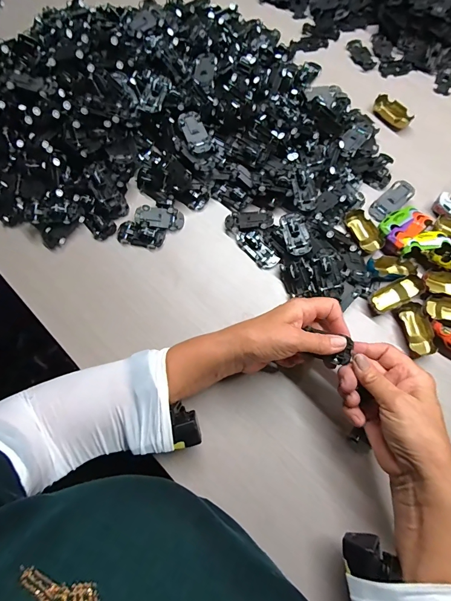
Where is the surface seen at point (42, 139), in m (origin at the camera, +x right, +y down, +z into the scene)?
(-0.242, -0.212, 0.442)

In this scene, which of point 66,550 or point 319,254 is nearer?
point 66,550

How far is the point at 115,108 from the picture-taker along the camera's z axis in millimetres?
441

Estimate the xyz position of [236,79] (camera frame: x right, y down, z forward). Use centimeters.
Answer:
(1.5, -31.1, 47.2)

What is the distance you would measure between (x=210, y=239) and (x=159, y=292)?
9.9 centimetres

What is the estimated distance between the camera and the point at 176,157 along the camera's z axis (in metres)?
0.47

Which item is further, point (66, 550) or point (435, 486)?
point (435, 486)

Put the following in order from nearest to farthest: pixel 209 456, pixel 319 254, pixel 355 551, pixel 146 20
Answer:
pixel 355 551
pixel 209 456
pixel 319 254
pixel 146 20

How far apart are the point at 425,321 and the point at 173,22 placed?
21.94 inches

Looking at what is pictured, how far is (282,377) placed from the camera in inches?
15.64

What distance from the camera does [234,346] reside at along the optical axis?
33.1 cm

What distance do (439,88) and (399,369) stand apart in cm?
49.2

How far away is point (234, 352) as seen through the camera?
0.33 metres

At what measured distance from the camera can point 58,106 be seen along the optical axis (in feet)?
1.41

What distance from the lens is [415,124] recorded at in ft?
1.69

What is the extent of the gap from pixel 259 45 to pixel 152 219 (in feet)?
1.10

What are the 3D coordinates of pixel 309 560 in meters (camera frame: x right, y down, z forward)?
(0.085, 0.263, 0.339)

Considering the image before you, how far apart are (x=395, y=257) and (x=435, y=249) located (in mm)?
48

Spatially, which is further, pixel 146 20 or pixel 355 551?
pixel 146 20

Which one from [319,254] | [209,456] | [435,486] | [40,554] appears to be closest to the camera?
[40,554]

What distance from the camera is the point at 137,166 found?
1.582 feet

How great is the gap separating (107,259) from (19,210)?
0.497ft

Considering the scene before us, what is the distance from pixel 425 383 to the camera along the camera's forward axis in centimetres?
30.8
